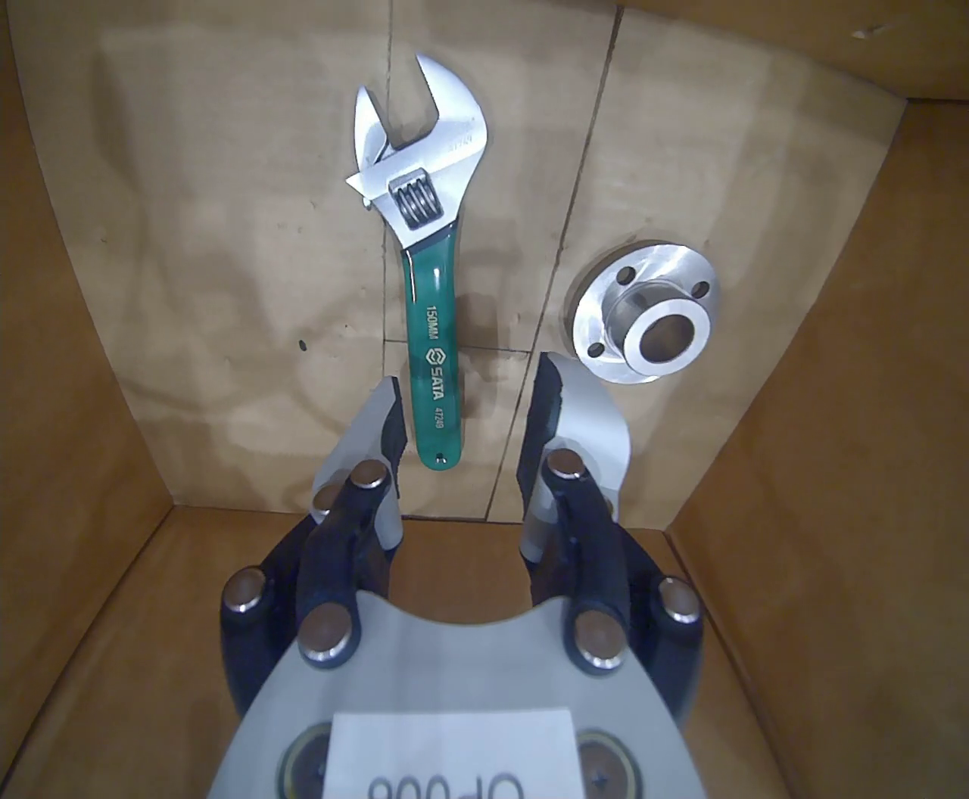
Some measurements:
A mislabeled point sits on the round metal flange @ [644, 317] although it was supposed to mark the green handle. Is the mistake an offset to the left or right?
right
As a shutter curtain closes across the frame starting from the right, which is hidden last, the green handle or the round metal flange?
the green handle
